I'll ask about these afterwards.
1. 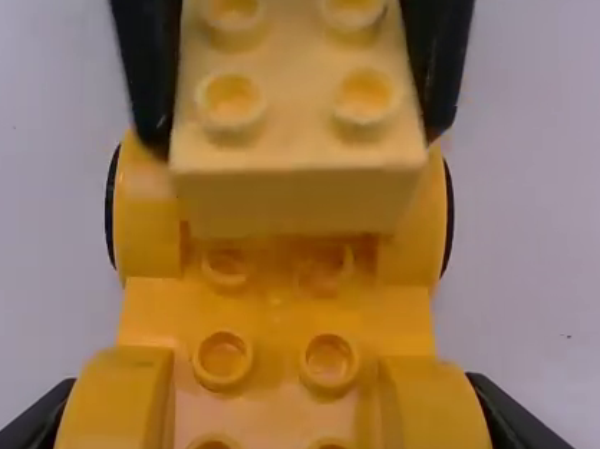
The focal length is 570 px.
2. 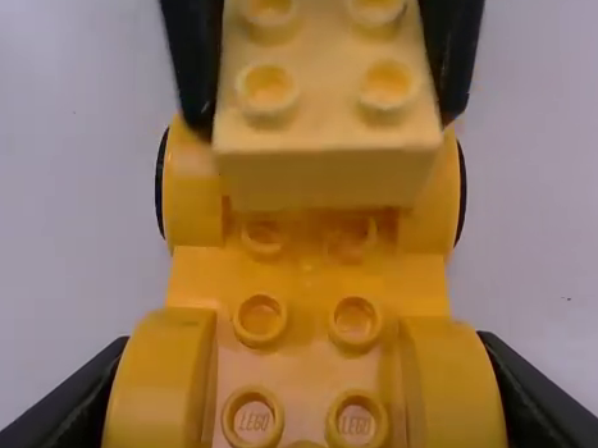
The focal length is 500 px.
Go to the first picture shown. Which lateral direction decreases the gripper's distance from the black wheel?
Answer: right
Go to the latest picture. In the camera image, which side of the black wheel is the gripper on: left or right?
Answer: left
